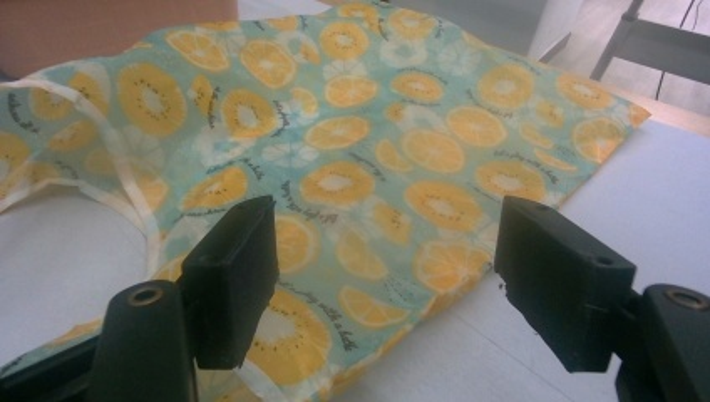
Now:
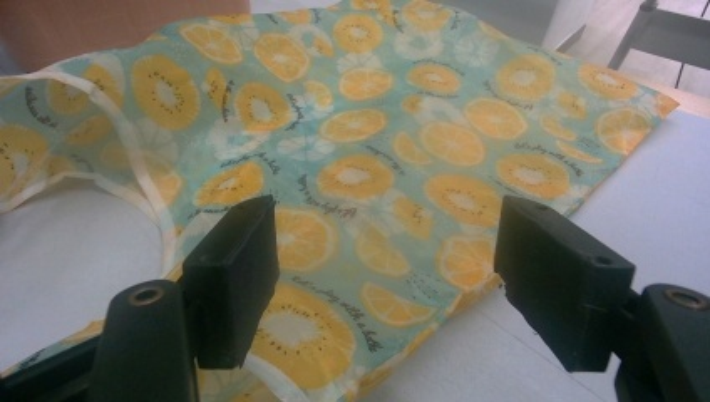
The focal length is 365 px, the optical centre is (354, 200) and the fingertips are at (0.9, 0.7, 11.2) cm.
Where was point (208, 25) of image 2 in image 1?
[194, 32]
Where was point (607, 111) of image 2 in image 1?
[582, 120]
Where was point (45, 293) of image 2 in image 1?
[28, 299]
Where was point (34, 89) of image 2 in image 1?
[17, 96]
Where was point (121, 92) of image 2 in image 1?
[106, 100]
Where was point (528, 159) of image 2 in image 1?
[506, 167]
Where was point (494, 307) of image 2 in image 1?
[469, 310]
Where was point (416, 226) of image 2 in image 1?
[394, 232]
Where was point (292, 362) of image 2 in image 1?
[268, 358]
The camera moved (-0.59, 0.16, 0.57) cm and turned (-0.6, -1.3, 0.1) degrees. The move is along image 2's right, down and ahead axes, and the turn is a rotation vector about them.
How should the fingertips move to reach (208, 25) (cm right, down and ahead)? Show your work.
Match in image 1: (194, 32)
Lens distortion: small
With the camera's turn undone = (194, 32) rotated by (0.6, 1.3, -0.1) degrees = (203, 29)
Parallax in x = 203 - 208 = -5 px, too small to triangulate
Depth by eye ≈ 28.3 cm
Right of the camera ≈ -11.4 cm
Down from the camera ≈ -13.7 cm
From the fingertips = (right, down, depth) - fingertips = (-11.4, -13.7, 28.3) - (0.9, 0.7, 11.2) = (-12.3, -14.4, 17.1) cm
Would closing now pinch that exact spot? no
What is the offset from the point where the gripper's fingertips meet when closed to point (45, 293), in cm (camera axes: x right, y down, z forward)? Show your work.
Match in image 1: (28, 299)
Lens distortion: small
With the camera's turn undone = (28, 299) rotated by (0.6, 1.3, -0.1) degrees = (44, 294)
Parallax in x = 44 - 45 = -1 px, too small to triangulate
Depth by eye ≈ 18.5 cm
Right of the camera = (x - centre x) · depth / focal length = (45 - 354) · 18.5 / 365 = -15.7 cm
Down from the camera = (y - centre y) · depth / focal length = (293 - 200) · 18.5 / 365 = 4.7 cm
From the fingertips = (right, down, depth) - fingertips = (-15.7, 4.7, 18.5) - (0.9, 0.7, 11.2) = (-16.6, 4.0, 7.3) cm
Would closing now pinch that exact spot? no
